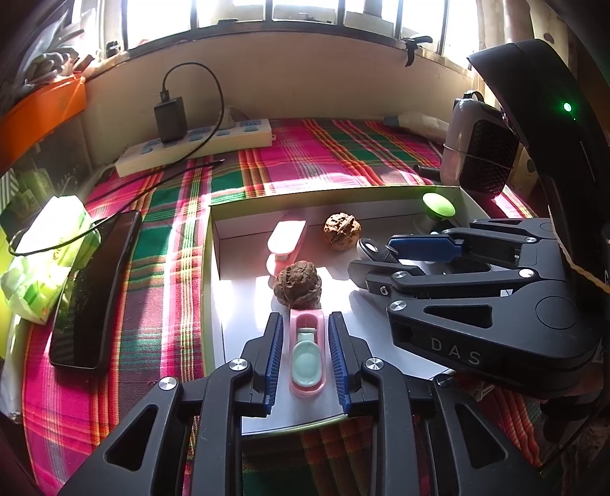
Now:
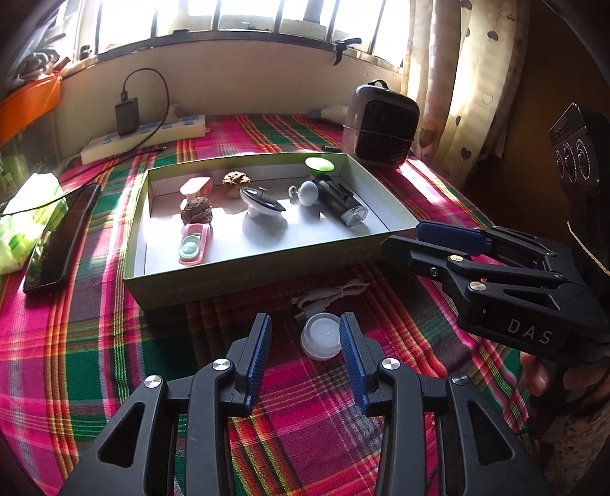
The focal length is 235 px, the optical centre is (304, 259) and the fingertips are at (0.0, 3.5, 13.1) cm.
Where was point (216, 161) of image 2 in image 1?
[310, 195]
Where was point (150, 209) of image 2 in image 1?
[217, 265]
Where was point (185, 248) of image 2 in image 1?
[299, 366]
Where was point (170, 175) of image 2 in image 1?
[243, 213]
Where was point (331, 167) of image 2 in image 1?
[451, 209]
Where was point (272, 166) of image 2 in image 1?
[380, 202]
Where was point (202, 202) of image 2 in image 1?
[309, 274]
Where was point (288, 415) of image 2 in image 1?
out of view
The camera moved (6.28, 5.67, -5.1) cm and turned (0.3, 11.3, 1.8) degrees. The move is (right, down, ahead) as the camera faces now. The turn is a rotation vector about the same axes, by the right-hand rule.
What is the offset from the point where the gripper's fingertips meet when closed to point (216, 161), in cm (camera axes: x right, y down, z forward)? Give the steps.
Match in image 1: (310, 195)
Lens distortion: too large to triangulate
Depth by eye ≈ 22.1 cm
Right of the camera ≈ -9.4 cm
Down from the camera ≈ -10.4 cm
Offset = (right, down, depth) - fingertips = (-9.4, -10.4, 22.1) - (0.0, 3.5, 13.1) = (-9.4, -13.9, 9.0) cm
Would closing now pinch that exact spot? no
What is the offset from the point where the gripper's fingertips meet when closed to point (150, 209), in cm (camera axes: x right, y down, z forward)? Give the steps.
Match in image 1: (217, 265)
Lens distortion: too large to triangulate
Depth by eye ≈ 19.4 cm
Right of the camera ≈ -15.4 cm
Down from the camera ≈ -4.9 cm
Offset = (right, down, depth) - fingertips = (-15.4, -4.9, 19.4) - (0.0, 3.5, 13.1) = (-15.4, -8.4, 6.3) cm
Would closing now pinch that exact spot? no
